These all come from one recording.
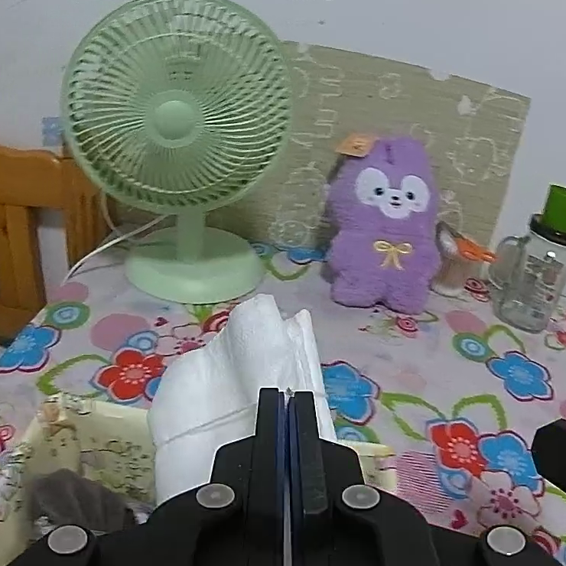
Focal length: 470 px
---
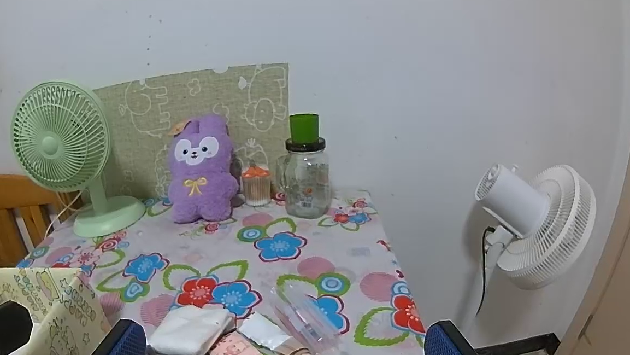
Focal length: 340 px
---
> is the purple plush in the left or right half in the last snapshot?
Left.
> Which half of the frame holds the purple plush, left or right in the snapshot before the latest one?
Right.
